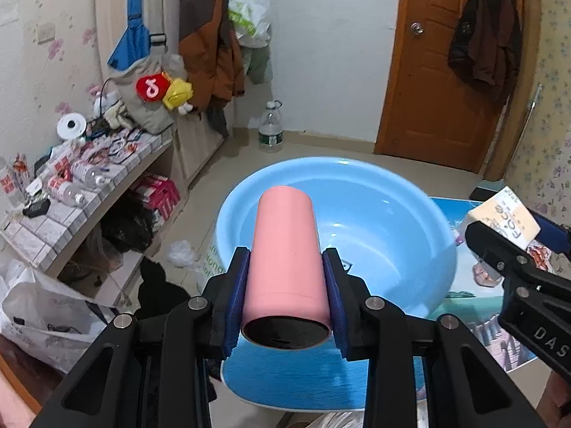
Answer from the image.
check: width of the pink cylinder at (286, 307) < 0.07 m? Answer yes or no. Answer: Yes
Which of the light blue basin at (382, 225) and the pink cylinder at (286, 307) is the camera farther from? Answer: light blue basin
